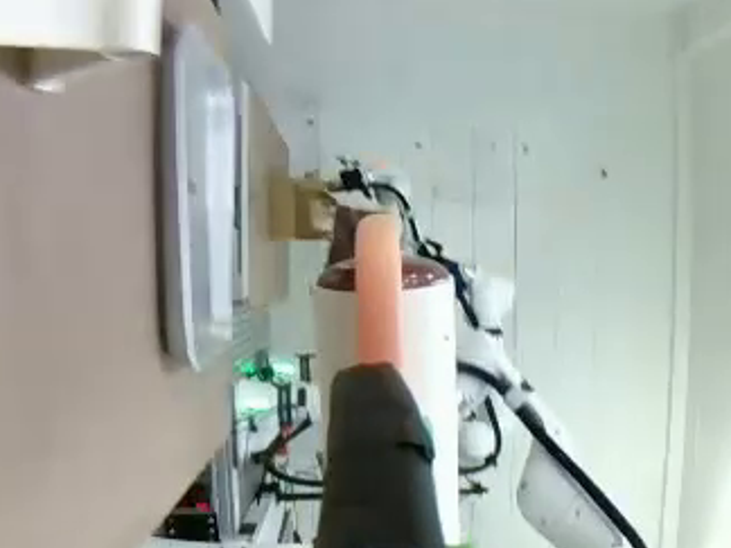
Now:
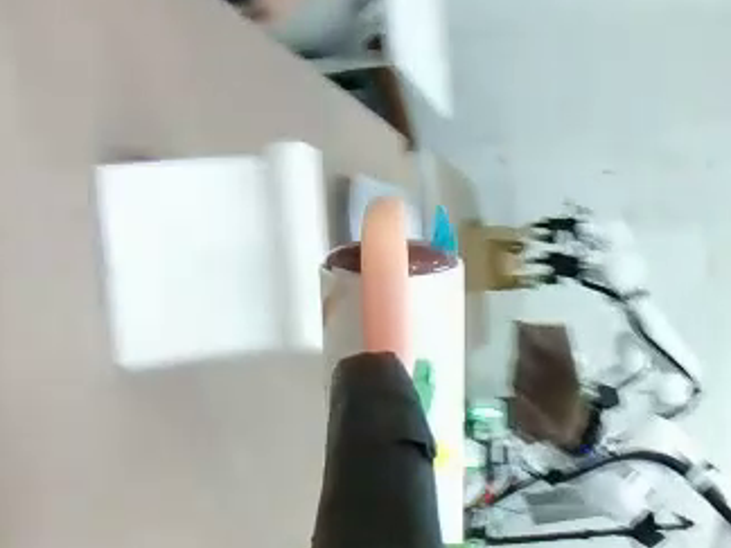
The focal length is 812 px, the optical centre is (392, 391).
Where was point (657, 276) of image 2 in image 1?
[458, 251]
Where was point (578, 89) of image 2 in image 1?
[397, 62]
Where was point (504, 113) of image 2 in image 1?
[320, 80]
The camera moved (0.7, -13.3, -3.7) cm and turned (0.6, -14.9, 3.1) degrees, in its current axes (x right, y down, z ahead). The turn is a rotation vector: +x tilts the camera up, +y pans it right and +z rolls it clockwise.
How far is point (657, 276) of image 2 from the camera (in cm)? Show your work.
In image 1: (458, 251)
Lens distortion: too large to triangulate
Depth by eye: about 387.2 cm
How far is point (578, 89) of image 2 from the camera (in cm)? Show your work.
In image 1: (397, 62)
Lens distortion: too large to triangulate
Depth by eye: about 382.6 cm
